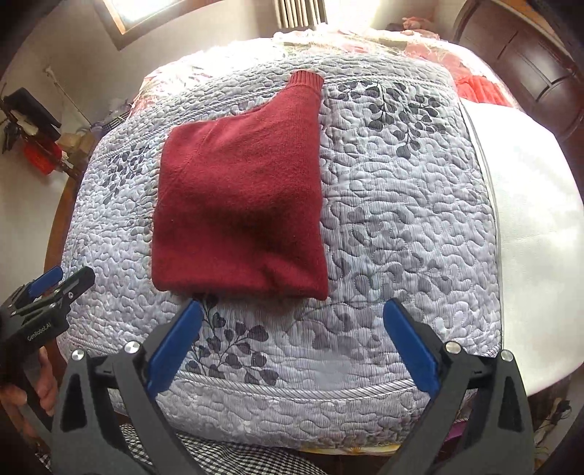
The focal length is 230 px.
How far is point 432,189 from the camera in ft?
0.925

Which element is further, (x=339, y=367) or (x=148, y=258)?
(x=148, y=258)

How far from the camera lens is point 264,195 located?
0.777 feet

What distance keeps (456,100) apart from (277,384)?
1.884 ft

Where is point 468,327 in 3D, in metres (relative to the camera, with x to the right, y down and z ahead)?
(0.243, 0.121, 0.223)

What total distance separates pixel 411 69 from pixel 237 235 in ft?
1.480

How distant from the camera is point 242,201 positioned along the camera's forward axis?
243 millimetres

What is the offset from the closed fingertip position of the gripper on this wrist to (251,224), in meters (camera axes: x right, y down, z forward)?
(-0.046, -0.053, 0.112)

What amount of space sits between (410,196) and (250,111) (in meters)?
0.298

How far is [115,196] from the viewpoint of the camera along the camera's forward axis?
386 mm

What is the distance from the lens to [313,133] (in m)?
0.259

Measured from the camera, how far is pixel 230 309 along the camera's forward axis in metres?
0.278

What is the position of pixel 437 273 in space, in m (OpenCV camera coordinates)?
(0.192, 0.045, 0.251)

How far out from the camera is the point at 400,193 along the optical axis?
283 mm

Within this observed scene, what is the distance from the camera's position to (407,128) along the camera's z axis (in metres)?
0.304

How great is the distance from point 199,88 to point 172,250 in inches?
15.84

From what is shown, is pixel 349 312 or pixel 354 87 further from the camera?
pixel 354 87

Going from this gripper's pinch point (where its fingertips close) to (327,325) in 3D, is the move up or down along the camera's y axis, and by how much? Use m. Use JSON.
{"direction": "down", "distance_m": 0.066}

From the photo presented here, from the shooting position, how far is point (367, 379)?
0.747 feet

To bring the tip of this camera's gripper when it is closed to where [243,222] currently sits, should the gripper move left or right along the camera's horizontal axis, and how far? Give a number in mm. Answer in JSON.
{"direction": "left", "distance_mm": 55}

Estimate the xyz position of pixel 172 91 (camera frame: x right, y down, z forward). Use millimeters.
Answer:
(-607, -749, 839)

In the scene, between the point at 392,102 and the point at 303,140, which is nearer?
the point at 303,140

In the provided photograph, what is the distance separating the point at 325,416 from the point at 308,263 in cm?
20.1

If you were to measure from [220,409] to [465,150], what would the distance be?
1.853ft

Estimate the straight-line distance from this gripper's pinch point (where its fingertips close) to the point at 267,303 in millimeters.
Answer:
154
